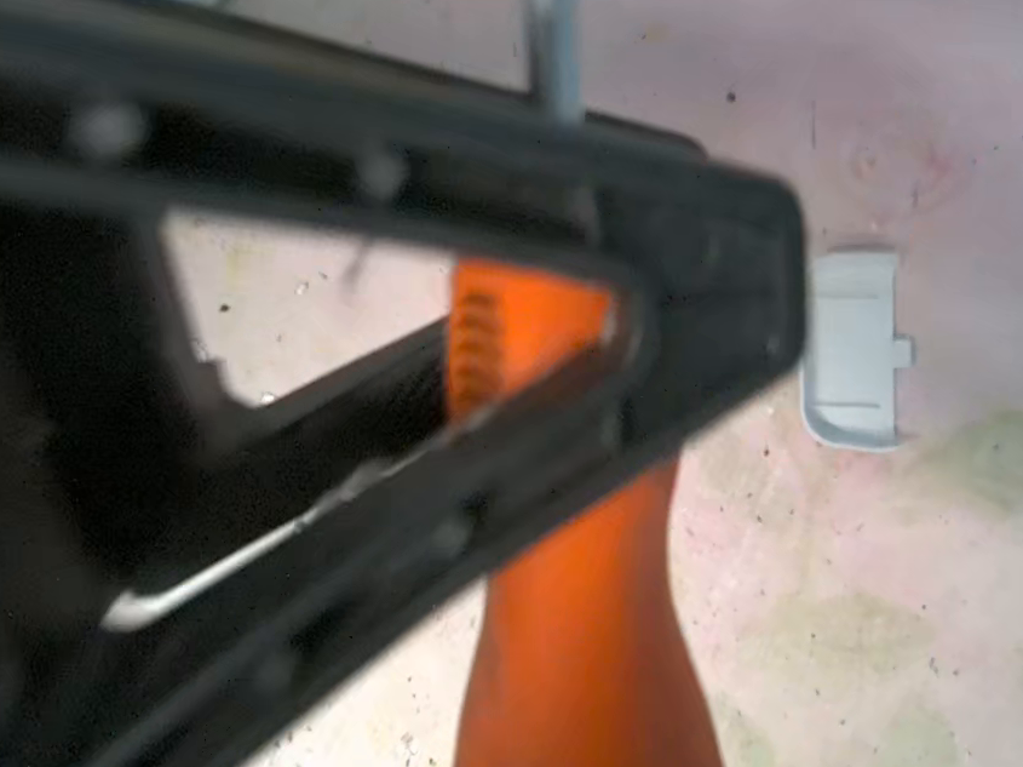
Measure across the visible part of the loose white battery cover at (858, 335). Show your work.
Actual span ≈ 5.9 cm
Edge pixels: (848, 448), (866, 246)
Span in the image = sqrt((866 - 848)^2 + (448 - 246)^2) = 203 px
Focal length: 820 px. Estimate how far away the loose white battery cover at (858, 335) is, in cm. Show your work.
Depth = focal length * actual span / span in the image = 820 * 5.9 / 203 = 23.8 cm
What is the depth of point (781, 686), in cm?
24.9
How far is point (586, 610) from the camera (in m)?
0.077
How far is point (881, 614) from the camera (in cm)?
24.8
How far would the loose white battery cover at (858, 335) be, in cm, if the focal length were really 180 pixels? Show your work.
Depth = focal length * actual span / span in the image = 180 * 5.9 / 203 = 5.2 cm
